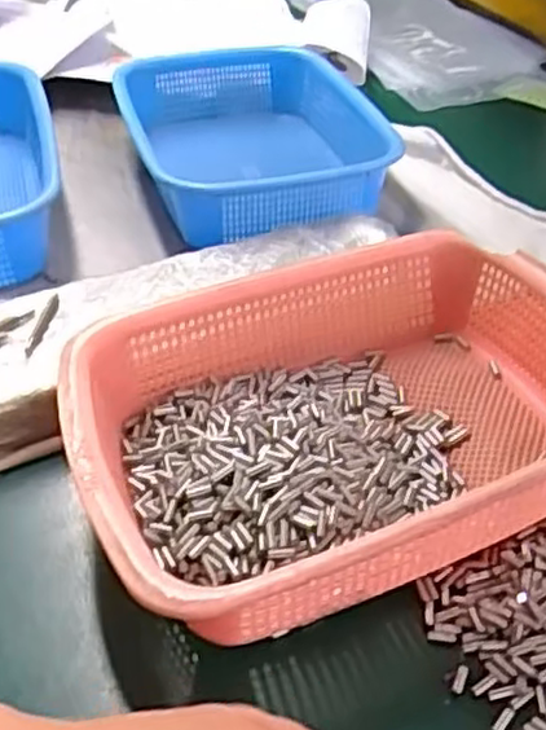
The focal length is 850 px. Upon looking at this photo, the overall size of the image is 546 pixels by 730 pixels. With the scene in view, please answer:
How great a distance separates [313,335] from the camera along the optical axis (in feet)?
1.83

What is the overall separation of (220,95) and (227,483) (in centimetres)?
52.8

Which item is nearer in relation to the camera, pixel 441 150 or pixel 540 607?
pixel 540 607

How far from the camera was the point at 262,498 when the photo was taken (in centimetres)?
43.7

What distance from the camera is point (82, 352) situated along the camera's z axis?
0.47 meters

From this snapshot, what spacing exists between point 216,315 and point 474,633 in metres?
0.23

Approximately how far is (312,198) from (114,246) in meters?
0.17

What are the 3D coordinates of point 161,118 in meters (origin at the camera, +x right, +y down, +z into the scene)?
(-0.112, -0.249, 0.852)

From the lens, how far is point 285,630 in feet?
1.33

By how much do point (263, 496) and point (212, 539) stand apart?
32mm

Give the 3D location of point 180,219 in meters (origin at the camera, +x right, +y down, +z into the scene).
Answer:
(-0.071, -0.113, 0.657)

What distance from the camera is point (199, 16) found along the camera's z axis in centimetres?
111.2

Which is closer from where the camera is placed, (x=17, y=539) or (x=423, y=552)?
(x=423, y=552)

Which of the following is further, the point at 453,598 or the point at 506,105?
the point at 506,105

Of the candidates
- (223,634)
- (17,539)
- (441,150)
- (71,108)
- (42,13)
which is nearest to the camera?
(223,634)

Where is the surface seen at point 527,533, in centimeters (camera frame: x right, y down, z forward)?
(13.5, 8.9, 44.5)

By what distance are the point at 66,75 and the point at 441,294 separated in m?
0.51

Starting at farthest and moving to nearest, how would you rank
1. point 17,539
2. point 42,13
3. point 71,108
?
point 42,13, point 71,108, point 17,539

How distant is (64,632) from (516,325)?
319 mm

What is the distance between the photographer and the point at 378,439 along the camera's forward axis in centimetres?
49.6

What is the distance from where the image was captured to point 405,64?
100.4cm

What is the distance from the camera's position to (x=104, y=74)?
890 mm

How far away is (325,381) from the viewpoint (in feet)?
1.79
